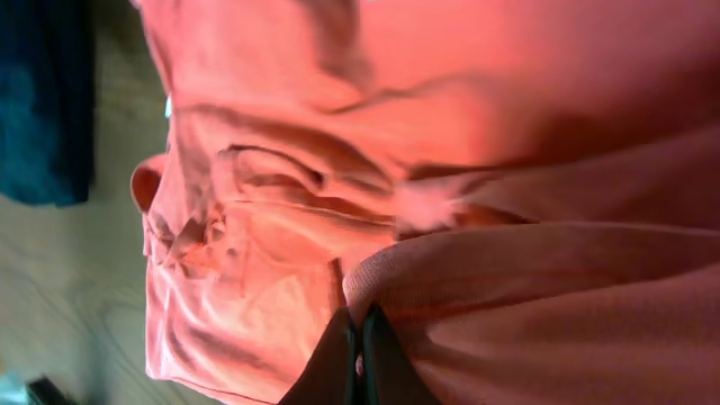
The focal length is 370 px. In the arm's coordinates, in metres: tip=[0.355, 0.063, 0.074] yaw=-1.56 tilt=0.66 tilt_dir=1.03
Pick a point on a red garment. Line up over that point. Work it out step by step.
Red garment: at (386, 122)
Going straight down, the gripper lands at: (457, 264)
Error right in the picture ≈ -0.032 m
Error up in the picture ≈ 0.062 m
Picture right, in the arm's axes = (cos(yaw), sin(yaw)) = (cos(-1.56), sin(-1.56)) = (0.011, -1.000)
Picture up, in the arm's axes = (-sin(yaw), cos(yaw)) = (1.000, 0.011)
Move = error right × picture right + error up × picture up = -0.032 × (0.011, -1.000) + 0.062 × (1.000, 0.011) = (0.062, 0.033) m
Target = tip + move = (0.355, 0.063) + (0.062, 0.033) = (0.417, 0.096) m
Length of the move = √(0.062² + 0.033²) = 0.070 m
Lined up before the move (within 0.02 m)? 0.070 ≥ 0.02, so no
